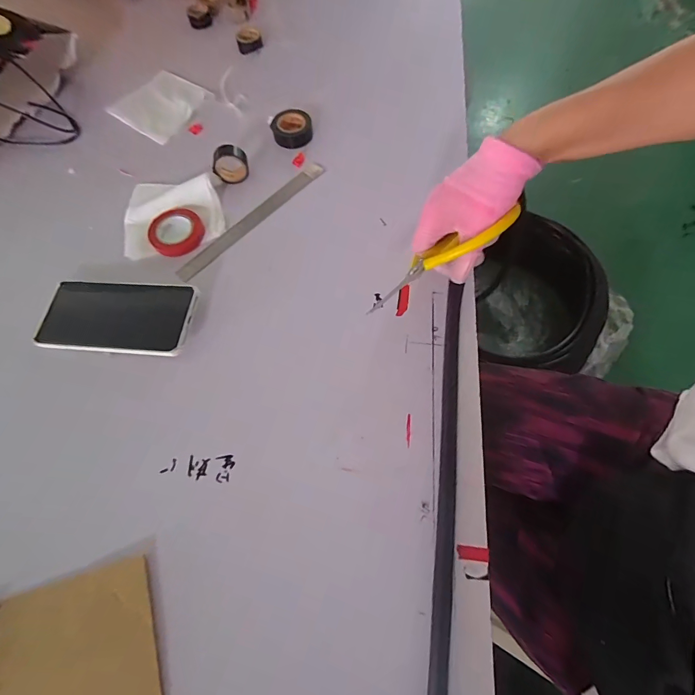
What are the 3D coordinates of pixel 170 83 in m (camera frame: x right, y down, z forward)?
(-0.253, -0.376, 0.524)

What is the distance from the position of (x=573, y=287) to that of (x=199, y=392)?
3.932 feet

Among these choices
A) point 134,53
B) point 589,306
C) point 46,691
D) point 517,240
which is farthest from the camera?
point 517,240

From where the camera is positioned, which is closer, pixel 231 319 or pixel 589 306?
pixel 231 319

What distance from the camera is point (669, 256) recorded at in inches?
49.86

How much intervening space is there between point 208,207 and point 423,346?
0.302 m

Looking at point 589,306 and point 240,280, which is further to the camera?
point 589,306

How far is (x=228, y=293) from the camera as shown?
0.387 m

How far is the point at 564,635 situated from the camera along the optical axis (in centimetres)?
34.9

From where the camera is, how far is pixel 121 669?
46.3 centimetres

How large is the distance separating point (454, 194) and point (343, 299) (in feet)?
0.476

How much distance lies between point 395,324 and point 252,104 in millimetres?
390

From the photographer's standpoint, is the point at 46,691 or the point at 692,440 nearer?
the point at 692,440

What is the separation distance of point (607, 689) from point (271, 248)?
0.513 metres

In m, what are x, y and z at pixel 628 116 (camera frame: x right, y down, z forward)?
(0.209, -0.172, 0.273)

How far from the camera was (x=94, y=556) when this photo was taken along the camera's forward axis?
30.5 centimetres

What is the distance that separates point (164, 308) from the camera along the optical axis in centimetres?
37.5

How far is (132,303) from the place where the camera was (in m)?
0.379

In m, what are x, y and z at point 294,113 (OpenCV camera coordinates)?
(-0.068, -0.304, 0.476)

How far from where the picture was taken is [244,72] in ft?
1.766

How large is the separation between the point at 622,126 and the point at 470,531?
33.7 centimetres

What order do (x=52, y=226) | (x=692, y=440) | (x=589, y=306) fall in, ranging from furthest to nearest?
(x=589, y=306), (x=52, y=226), (x=692, y=440)

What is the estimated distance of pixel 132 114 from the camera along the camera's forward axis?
507 mm
